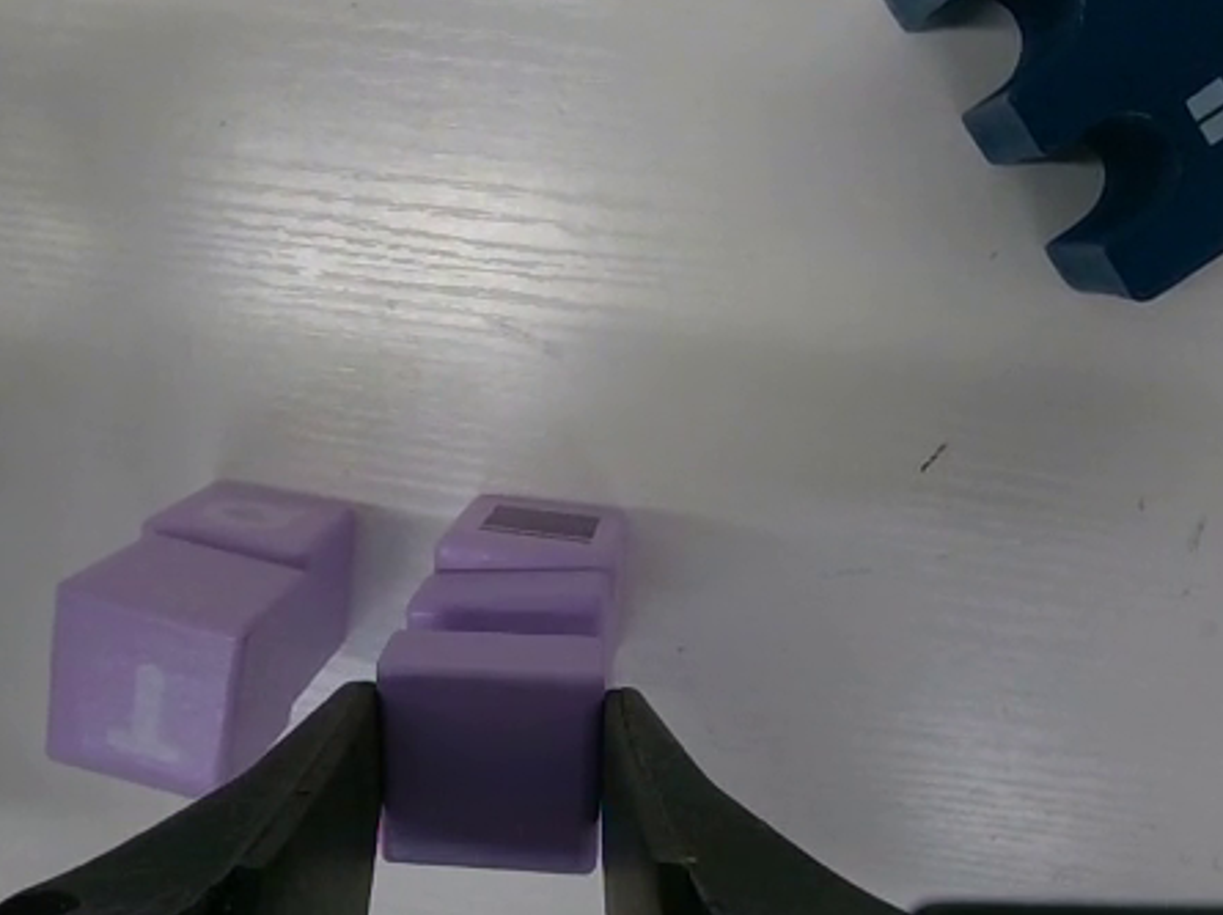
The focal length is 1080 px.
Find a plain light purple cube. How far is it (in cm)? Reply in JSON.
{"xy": [493, 715], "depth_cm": 14.0}
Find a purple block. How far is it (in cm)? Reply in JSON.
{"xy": [188, 647], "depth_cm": 15.4}
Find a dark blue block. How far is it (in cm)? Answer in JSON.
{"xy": [1152, 70], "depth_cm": 14.0}
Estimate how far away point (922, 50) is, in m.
0.170
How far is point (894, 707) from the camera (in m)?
0.203
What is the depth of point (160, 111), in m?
0.191
